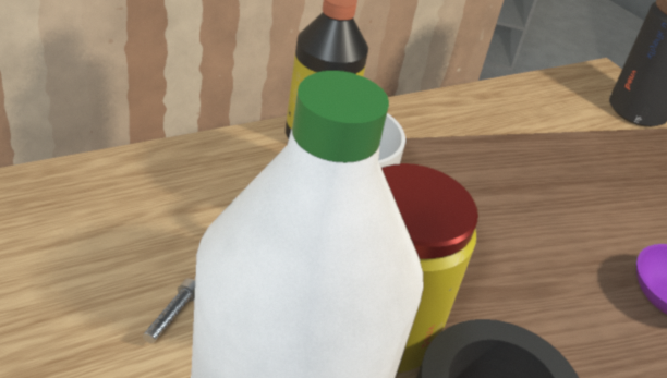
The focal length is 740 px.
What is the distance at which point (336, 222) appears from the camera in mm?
248

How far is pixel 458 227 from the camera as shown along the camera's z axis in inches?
18.51

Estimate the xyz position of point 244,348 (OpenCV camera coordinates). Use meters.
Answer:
(-0.031, 0.056, 0.264)

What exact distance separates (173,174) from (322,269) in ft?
1.460

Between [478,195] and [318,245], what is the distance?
1.594ft

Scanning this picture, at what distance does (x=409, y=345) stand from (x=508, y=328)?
0.073 m

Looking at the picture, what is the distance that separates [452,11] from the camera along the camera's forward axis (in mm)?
1109

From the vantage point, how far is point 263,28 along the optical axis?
0.965m

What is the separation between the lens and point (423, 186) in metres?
0.496

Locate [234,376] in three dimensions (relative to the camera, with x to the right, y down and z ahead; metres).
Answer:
(-0.036, 0.069, 0.277)

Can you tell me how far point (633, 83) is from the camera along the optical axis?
83.1 centimetres

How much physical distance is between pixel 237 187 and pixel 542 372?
30.9cm

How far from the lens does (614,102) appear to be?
34.04 inches

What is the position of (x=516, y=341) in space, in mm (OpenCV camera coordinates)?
(128, 107, 516)

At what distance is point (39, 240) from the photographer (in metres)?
0.591

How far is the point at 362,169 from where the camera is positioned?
244 millimetres

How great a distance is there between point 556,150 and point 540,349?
0.330m
